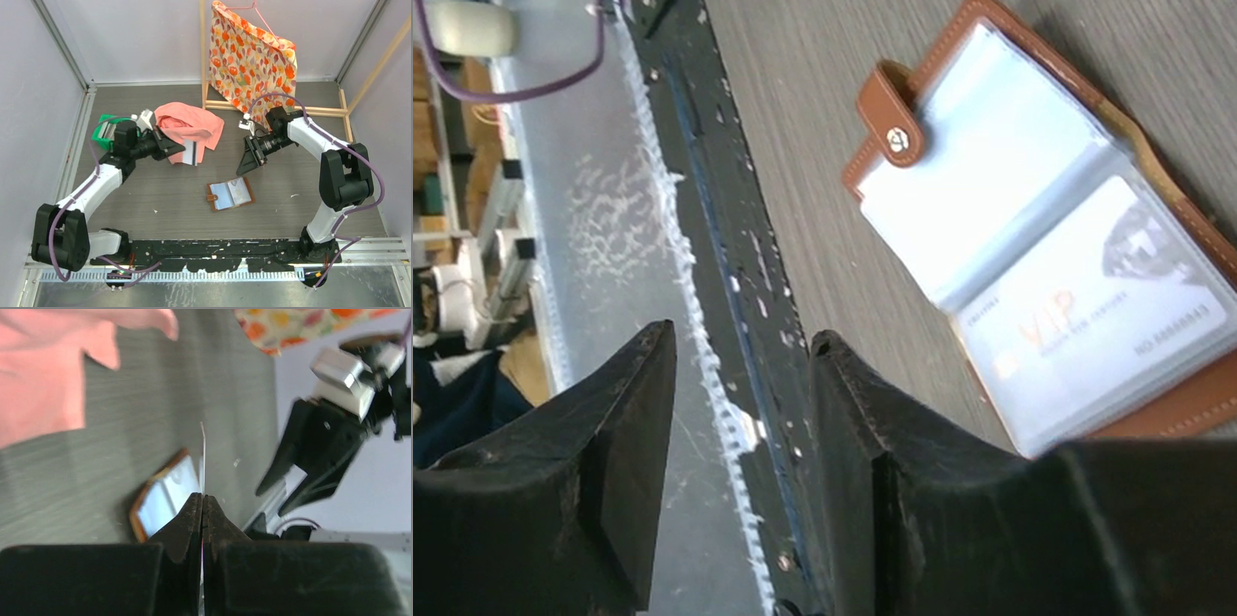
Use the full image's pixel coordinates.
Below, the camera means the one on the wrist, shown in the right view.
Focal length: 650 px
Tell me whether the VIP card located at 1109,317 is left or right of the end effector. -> Right
